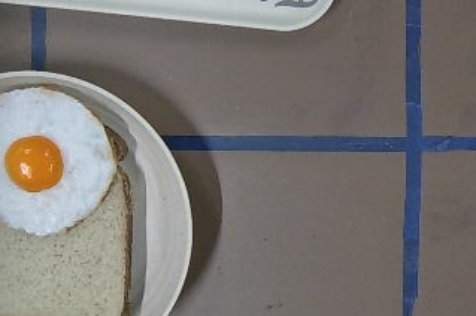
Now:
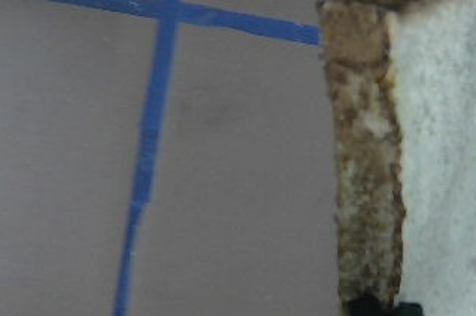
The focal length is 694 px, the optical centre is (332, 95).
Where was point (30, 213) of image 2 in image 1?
[331, 315]
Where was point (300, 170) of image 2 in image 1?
out of view
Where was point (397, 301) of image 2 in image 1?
moved
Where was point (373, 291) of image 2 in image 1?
moved
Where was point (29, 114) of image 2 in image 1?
[321, 238]
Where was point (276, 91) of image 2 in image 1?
out of view
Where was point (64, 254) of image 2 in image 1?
out of view
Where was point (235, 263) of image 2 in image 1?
out of view
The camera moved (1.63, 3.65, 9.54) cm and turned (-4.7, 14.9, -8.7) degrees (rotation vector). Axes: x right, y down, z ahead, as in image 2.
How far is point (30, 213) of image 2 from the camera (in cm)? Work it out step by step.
Same point in image 1: (331, 315)
Lens distortion: small
Corrected for the turn = (331, 315) rotated by (4.7, -14.9, 8.7) degrees = (119, 245)
Disparity in x = 119 − 30 = 89 px
Pixels from centre = 119 − 332 = -213 px
Depth = (focal length × move right − pixels from centre × move ahead) ÷ disparity = (694 × 1.63 − (-213) × 9.54) ÷ 89 = (1131.22 − (-2032.02)) ÷ 89 = 3163.24 ÷ 89 = 35.5 cm
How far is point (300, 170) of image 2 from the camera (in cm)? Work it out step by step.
Same point in image 1: out of view, so can't triangulate
Depth ≈ 38.1 cm
